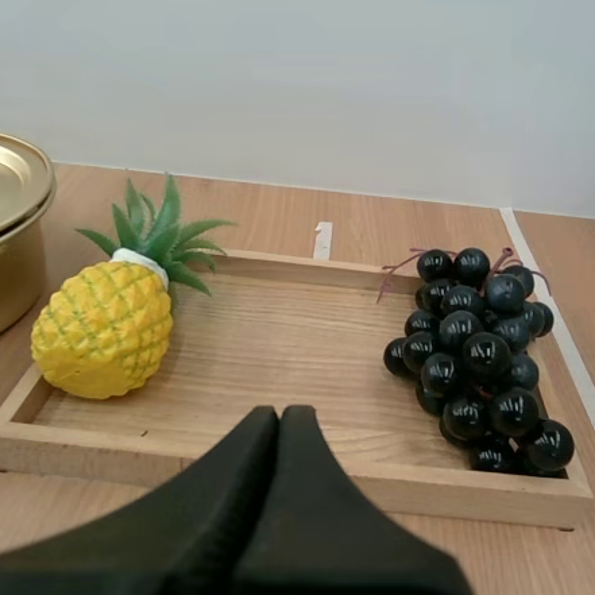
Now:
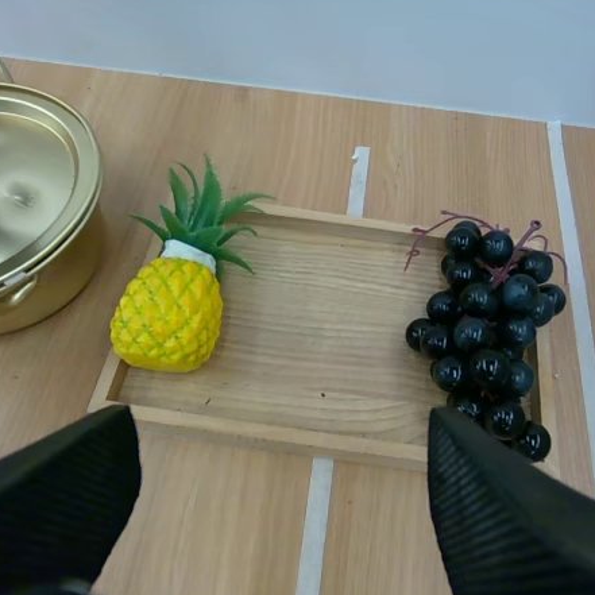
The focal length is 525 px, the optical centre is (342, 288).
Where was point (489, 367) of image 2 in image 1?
[485, 352]
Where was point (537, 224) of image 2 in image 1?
[509, 251]
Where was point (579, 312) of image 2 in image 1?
[567, 352]
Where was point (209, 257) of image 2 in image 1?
[162, 270]
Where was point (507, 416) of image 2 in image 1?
[516, 403]
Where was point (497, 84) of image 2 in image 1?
[448, 170]
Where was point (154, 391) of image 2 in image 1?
[76, 424]
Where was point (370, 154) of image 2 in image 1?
[333, 227]
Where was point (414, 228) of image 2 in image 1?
[383, 267]
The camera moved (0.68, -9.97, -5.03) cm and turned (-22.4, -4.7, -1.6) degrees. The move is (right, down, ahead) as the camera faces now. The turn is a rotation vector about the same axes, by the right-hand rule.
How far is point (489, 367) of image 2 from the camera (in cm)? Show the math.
In image 1: (485, 352)
Lens distortion: small
Without the rotation = (485, 352) rotated by (22.4, 4.7, 1.6) degrees = (539, 147)
Shift in y = 147 - 367 = -220 px
Pixels from centre = 147 - 288 = -141 px
Depth = (focal length * move down - pixels from centre * move ahead) / shift = (525 * (-9.97) - (-141) * (-5.03)) / (-220) = (-5234.25 - 709.23) / (-220) = -5943.48 / (-220) = 27.0 cm
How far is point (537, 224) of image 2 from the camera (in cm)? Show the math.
In image 1: (509, 251)
Lens distortion: small
Without the rotation = (509, 251) rotated by (22.4, 4.7, 1.6) degrees = (585, 28)
Shift in y = 28 - 224 = -196 px
Pixels from centre = 28 - 288 = -260 px
Depth = (focal length * move down - pixels from centre * move ahead) / shift = (525 * (-9.97) - (-260) * (-5.03)) / (-196) = (-5234.25 - 1307.8) / (-196) = -6542.05 / (-196) = 33.4 cm
